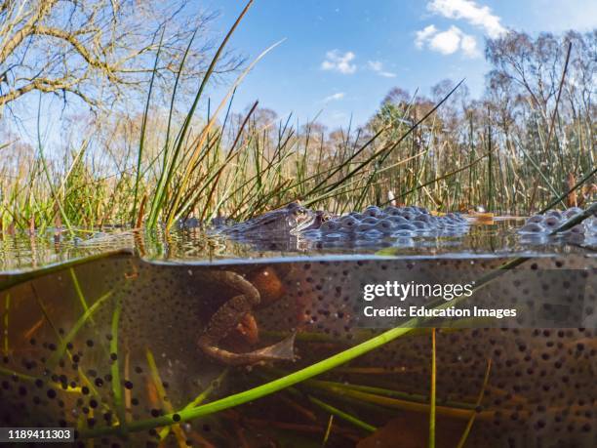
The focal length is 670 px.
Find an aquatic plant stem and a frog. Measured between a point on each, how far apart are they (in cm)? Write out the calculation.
Aquatic plant stem: at (258, 389), depth ≈ 45.1 cm
Frog: at (253, 290), depth ≈ 48.1 cm
Offset in the image plane ≈ 6.4 cm
Depth offset = 48.1 - 45.1 = 3.0 cm
Straight-line distance = √(offset in the image plane² + depth offset²) = √(6.4² + 3.0²) = 7.1 cm
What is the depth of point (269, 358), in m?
0.478
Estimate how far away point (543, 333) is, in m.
0.491
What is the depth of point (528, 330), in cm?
48.9
